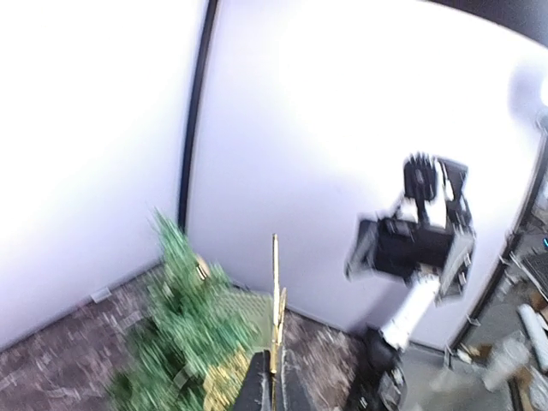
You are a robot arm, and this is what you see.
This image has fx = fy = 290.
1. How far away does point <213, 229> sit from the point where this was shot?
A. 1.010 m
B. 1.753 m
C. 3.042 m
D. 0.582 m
A
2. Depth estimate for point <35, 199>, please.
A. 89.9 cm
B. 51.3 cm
B
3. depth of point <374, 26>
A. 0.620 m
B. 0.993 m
A
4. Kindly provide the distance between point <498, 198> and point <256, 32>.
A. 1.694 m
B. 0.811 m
B
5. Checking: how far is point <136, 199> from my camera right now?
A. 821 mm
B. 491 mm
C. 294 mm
A
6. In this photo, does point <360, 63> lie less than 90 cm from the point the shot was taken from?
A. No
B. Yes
B
